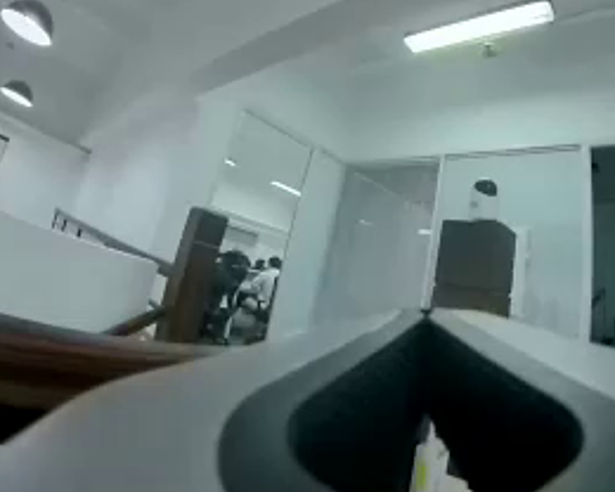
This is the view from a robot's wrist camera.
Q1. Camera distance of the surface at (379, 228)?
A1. about 10.5 ft

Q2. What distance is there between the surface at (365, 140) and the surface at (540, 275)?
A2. about 6.9 ft

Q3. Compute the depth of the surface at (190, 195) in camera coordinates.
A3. about 8.6 ft

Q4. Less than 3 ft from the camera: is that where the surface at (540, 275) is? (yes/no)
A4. no

